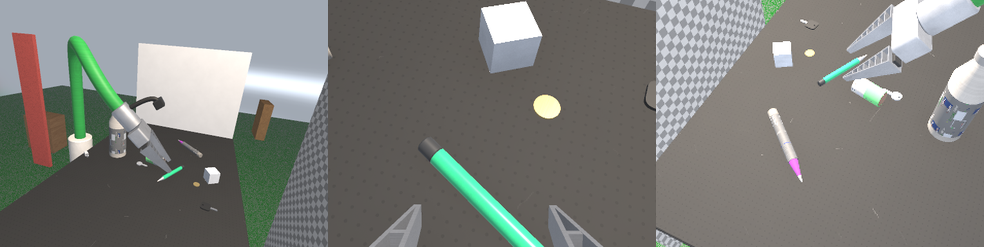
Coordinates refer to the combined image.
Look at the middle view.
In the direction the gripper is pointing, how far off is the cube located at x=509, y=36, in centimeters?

The cube located at x=509, y=36: 7.6 cm.

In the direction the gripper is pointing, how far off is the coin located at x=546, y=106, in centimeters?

The coin located at x=546, y=106: 7.7 cm.

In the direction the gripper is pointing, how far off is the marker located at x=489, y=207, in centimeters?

The marker located at x=489, y=207: 1.7 cm.

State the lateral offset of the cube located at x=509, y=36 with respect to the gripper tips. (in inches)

It's 0.7 in to the right.

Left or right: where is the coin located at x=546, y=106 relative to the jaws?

I'm going with right.

